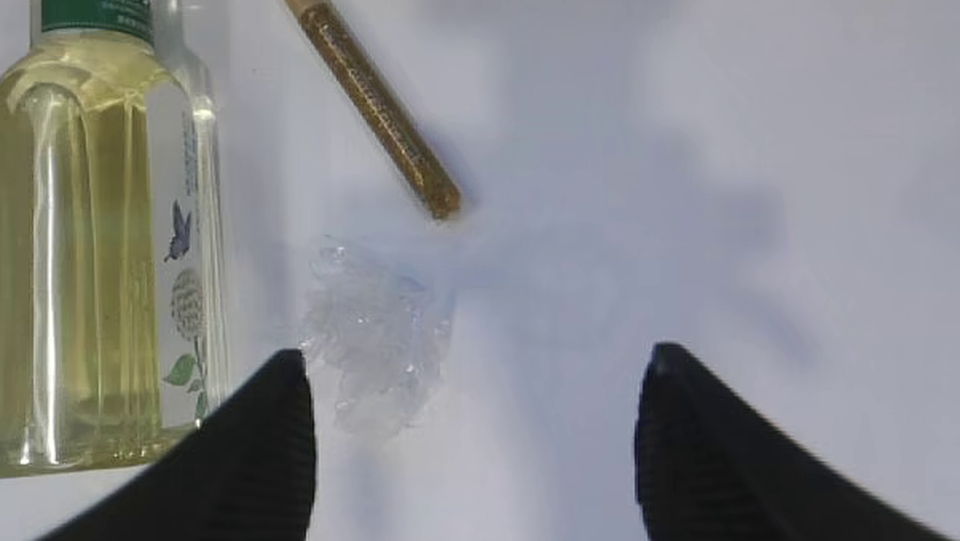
Q: does the gripper need to shift right to line up with the bottle
A: no
Q: does the gripper need to shift right to line up with the crumpled plastic sheet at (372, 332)
A: no
Q: What's the along-axis gap between the gripper tips and the crumpled plastic sheet?
A: The crumpled plastic sheet is 150 mm ahead.
